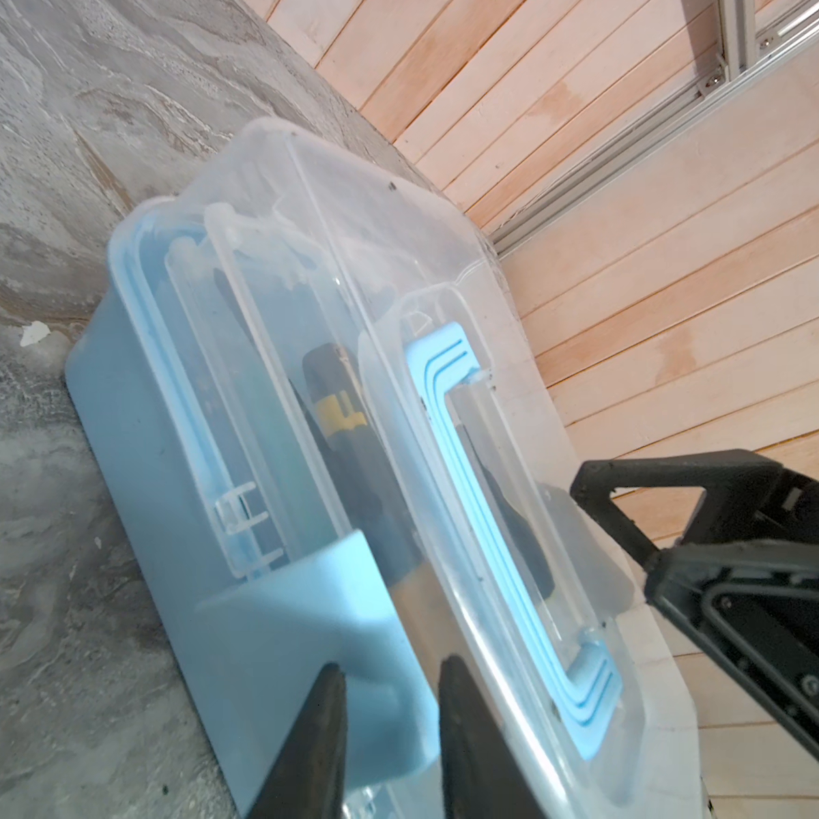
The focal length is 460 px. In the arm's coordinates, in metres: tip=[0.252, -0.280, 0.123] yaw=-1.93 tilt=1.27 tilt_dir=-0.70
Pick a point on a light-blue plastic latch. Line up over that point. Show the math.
Light-blue plastic latch: pixel (310, 623)
Spot straight below the gripper: (137, 735)
Offset right in the image ≈ -0.003 m
Offset up in the image ≈ 0.016 m
Image right, in the arm's axes = (cos(yaw), sin(yaw)) = (cos(-1.93), sin(-1.93)) = (-0.352, -0.936)
Image up, in the arm's axes = (-sin(yaw), cos(yaw)) = (0.936, -0.352)
Move = offset right × image right + offset up × image up = -0.003 × (-0.352, -0.936) + 0.016 × (0.936, -0.352) = (0.016, -0.003) m
New position = tip + move = (0.252, -0.280) + (0.016, -0.003) = (0.268, -0.283) m
Length of the move = √(0.016² + (-0.003)²) = 0.016 m
Lined up to begin with (within 0.02 m)? 0.016 < 0.02, so yes
